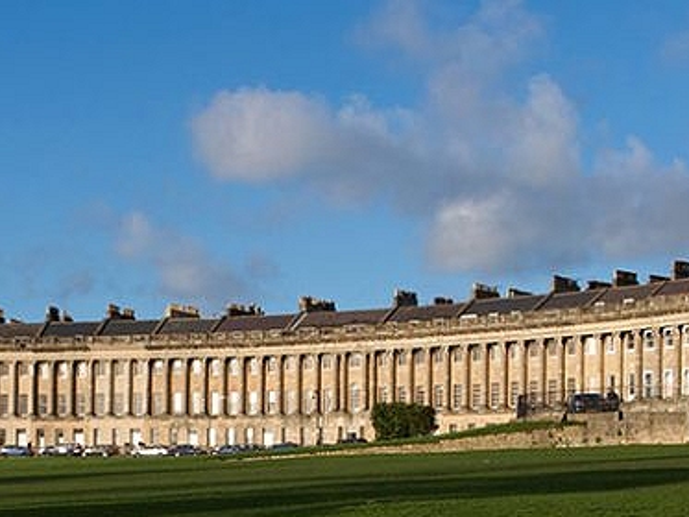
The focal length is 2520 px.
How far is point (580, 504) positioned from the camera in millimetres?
28833

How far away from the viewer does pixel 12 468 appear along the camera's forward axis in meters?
62.5

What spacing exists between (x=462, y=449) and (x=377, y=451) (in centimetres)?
326

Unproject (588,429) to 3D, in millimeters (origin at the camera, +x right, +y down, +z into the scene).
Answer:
(5917, 4146, 61195)

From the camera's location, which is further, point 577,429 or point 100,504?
point 577,429

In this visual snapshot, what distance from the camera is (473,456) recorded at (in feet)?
174

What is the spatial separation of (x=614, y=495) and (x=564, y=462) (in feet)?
43.9

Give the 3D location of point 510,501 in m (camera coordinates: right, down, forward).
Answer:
(1.98, 2.89, 30.05)

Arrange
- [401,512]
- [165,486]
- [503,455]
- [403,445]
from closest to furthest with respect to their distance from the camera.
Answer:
[401,512] → [165,486] → [503,455] → [403,445]

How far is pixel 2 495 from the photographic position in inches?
1555

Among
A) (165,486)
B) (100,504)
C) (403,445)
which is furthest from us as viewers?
(403,445)

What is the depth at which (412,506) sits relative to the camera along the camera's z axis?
29.4m

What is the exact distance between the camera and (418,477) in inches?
1535

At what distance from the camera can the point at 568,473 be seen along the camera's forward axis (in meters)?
38.2

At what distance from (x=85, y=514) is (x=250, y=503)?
2.14 m

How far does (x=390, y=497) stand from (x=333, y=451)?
126 ft

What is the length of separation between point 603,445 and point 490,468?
50.7 feet

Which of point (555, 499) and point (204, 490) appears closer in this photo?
point (555, 499)

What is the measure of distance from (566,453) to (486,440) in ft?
45.5

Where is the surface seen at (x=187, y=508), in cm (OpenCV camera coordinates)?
(-197, 314, 3170)

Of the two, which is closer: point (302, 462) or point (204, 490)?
point (204, 490)

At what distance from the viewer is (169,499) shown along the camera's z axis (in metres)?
34.8

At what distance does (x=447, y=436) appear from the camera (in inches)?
2687
